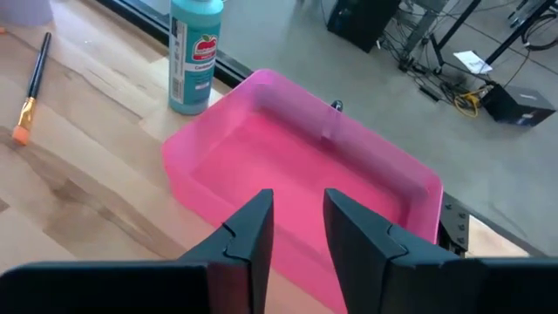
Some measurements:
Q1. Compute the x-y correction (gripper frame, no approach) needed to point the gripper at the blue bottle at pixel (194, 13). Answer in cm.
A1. Left by 8.6 cm / up by 8.5 cm.

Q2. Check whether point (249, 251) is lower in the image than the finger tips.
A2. Yes.

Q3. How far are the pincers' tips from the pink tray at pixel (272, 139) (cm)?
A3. 26.5 cm.

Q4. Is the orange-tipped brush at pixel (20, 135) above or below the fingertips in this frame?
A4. Above.

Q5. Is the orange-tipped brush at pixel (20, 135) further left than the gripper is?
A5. Yes.

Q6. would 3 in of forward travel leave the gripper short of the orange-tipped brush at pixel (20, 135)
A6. Yes.

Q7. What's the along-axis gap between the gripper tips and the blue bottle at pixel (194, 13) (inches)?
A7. 7.5 in.

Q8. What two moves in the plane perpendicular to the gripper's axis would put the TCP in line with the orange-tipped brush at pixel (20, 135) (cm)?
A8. Left by 25.8 cm / down by 2.3 cm.

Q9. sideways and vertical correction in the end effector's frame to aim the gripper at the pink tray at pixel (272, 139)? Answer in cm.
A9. Left by 1.8 cm / down by 5.8 cm.

